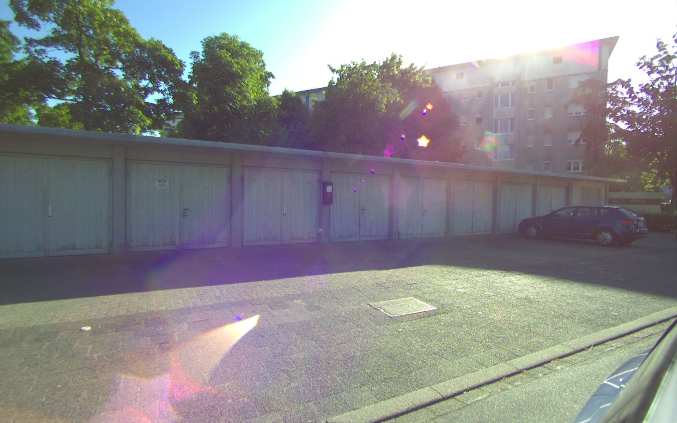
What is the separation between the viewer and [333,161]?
11.4 metres

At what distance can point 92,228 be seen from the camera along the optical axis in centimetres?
845

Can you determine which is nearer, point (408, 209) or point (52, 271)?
point (52, 271)

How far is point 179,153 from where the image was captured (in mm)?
9212

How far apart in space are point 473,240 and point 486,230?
3041mm

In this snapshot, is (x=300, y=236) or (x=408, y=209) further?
(x=408, y=209)

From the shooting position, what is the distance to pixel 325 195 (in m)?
10.9

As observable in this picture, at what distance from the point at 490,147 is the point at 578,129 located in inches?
312

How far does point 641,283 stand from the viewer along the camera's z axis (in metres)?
6.65

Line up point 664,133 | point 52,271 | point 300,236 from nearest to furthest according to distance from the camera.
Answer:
point 52,271 → point 300,236 → point 664,133

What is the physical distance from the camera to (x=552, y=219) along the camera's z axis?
1386cm

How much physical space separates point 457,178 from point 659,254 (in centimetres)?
650

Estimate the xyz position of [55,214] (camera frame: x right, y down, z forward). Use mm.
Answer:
(-6450, 161, 8112)

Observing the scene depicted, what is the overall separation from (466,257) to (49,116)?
17867 millimetres

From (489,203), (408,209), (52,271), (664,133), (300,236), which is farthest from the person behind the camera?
(664,133)

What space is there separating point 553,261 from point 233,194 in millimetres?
8380

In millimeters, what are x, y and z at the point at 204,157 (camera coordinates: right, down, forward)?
(-3521, -1299, 9495)

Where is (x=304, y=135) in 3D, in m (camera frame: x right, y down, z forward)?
(-1.89, -4.40, 22.29)

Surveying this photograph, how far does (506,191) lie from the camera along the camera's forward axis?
15.7 metres

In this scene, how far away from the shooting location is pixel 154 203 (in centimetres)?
907

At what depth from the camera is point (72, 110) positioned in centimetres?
1187

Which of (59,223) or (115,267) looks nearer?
(115,267)

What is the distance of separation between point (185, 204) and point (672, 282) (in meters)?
11.0
